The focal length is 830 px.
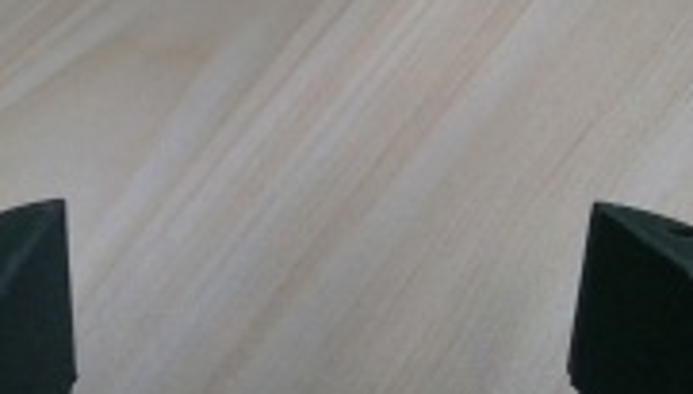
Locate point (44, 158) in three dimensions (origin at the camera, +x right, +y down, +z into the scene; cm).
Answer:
(-6.1, -0.8, 16.2)

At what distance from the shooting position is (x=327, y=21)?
183 mm

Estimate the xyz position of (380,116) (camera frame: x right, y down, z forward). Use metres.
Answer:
(0.006, -0.016, 0.170)

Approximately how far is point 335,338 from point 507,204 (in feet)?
0.139

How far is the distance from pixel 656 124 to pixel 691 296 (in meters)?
0.093

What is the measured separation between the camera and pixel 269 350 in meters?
0.143

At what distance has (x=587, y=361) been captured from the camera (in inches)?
4.16

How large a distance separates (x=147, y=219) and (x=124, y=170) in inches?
0.50

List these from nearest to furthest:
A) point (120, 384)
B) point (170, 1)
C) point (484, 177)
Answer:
point (120, 384)
point (484, 177)
point (170, 1)

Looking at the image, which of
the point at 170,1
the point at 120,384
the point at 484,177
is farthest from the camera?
the point at 170,1

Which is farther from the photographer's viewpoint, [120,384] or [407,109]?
[407,109]

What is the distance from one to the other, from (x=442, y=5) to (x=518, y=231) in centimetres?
5.8

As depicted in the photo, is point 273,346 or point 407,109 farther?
point 407,109

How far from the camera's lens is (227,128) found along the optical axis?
0.550 ft

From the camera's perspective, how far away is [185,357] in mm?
142

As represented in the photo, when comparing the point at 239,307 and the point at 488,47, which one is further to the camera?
the point at 488,47

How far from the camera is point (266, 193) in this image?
160 millimetres

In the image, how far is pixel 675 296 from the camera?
8.8 cm

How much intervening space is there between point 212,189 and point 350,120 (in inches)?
1.24

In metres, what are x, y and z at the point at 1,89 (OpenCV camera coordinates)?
(-0.074, -0.023, 0.171)

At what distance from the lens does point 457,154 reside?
6.54 inches

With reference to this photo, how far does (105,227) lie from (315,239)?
0.040m

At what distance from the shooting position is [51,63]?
17.5 cm
